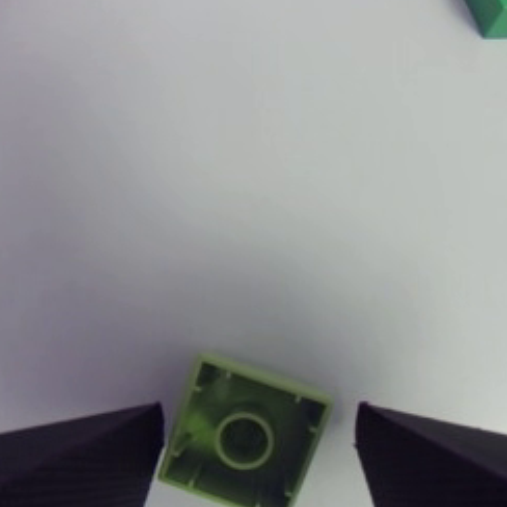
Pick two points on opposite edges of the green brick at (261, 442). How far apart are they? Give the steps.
True span ≈ 3.1 cm
Opposite edges: (179, 414), (311, 460)
Span in pixels = √((311 − 179)² + (460 − 414)²) = 140 px
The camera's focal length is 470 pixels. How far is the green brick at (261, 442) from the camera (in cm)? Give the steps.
Depth = focal length × true span ÷ span in pixels = 470 × 3.1 ÷ 140 = 10.4 cm
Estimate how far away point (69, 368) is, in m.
0.126
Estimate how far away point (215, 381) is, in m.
0.108
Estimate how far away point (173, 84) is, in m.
0.132
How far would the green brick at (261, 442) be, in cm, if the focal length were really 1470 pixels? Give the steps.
Depth = focal length × true span ÷ span in pixels = 1470 × 3.1 ÷ 140 = 32.5 cm
